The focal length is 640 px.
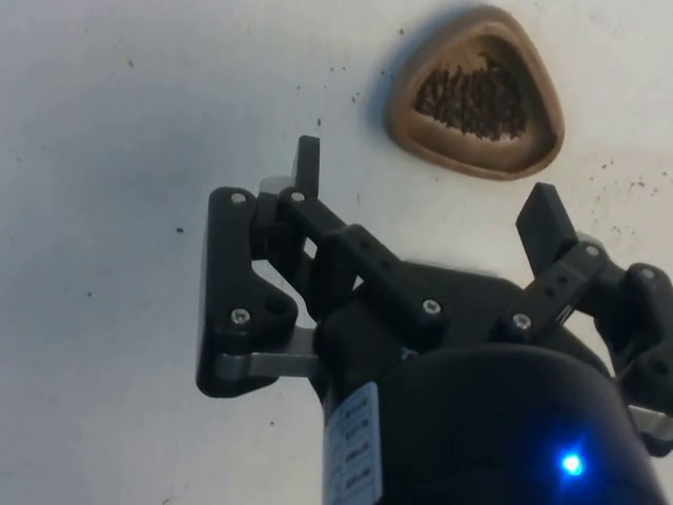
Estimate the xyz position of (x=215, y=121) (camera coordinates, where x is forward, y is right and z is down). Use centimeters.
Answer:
(32.6, -6.3, -7.2)

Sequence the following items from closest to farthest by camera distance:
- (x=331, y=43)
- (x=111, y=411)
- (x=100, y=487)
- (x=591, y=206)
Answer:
(x=331, y=43) → (x=591, y=206) → (x=111, y=411) → (x=100, y=487)

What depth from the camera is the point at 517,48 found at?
292 mm

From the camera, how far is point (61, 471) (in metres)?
0.493

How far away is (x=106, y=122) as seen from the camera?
1.059 feet

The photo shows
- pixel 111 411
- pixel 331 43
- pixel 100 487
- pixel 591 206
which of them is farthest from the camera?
pixel 100 487

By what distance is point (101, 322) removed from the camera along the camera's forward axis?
1.321 ft

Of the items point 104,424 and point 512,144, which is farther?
point 104,424

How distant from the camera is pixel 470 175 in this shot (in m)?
0.330

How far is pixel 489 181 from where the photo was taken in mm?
358

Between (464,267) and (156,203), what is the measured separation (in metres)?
0.187

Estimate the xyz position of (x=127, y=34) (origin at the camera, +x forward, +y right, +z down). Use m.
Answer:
(0.298, -0.097, -0.106)

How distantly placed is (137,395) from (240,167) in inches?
7.74

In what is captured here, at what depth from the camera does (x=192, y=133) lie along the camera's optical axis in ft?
1.080

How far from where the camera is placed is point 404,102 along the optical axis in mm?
306

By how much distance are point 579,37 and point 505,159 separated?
0.220 feet

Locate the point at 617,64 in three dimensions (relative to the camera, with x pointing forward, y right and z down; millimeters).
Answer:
(322, 139, -99)

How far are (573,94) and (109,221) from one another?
25.7cm

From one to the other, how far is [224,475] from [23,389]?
0.542 feet

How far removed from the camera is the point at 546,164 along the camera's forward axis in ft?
1.100

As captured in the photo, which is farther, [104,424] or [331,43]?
[104,424]

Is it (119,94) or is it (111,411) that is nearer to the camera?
(119,94)

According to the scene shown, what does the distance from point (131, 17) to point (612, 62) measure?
9.15 inches
